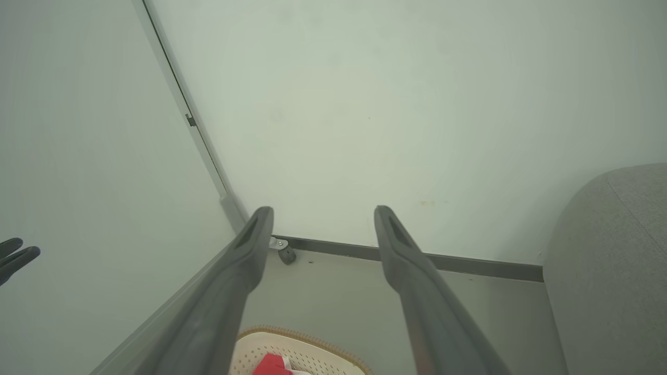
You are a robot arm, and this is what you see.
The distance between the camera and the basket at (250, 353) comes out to 48.0 centimetres.
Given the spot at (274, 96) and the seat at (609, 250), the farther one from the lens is the spot at (274, 96).
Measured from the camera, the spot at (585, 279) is 32.0 centimetres away.
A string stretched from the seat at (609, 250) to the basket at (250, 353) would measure 58.1 centimetres.
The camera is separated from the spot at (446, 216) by 59.5 centimetres.
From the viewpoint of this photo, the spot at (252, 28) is 53.6 centimetres away.
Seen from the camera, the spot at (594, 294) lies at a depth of 29.4 centimetres.
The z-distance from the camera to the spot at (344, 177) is 65.0 centimetres.
